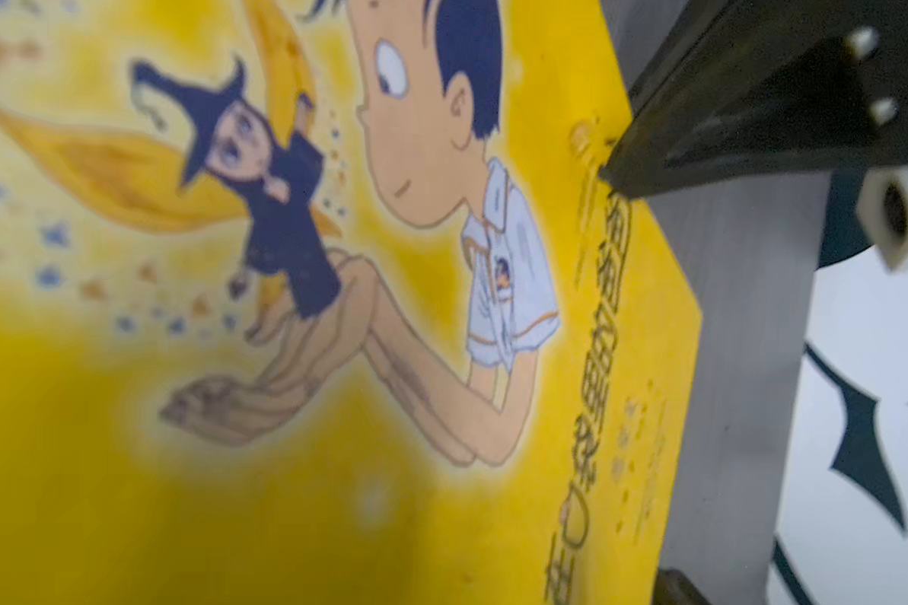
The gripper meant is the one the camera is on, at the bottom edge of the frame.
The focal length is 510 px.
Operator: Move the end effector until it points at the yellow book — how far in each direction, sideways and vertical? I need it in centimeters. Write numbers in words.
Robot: Left: four centimetres; up: eight centimetres.
